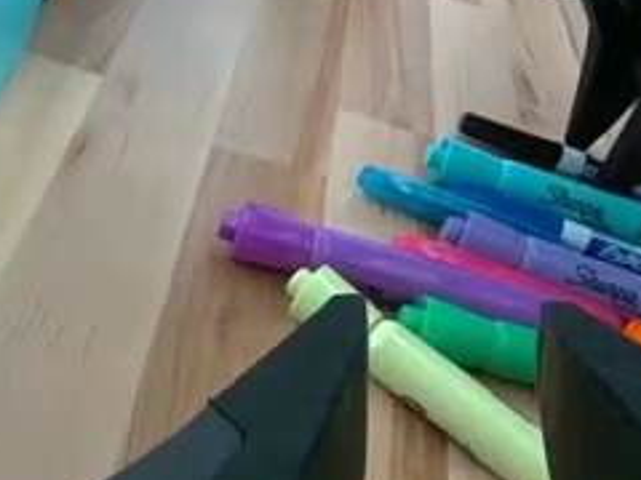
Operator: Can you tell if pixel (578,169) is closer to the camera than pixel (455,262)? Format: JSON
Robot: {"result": false}
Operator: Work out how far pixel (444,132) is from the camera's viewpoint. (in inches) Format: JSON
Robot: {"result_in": 14.7}
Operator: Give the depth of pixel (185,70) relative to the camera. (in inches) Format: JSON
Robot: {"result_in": 13.4}
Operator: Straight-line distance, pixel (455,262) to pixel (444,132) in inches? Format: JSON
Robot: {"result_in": 3.7}
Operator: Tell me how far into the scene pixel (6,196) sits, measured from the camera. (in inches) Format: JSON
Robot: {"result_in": 10.4}
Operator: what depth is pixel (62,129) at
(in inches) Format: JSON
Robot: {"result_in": 11.6}
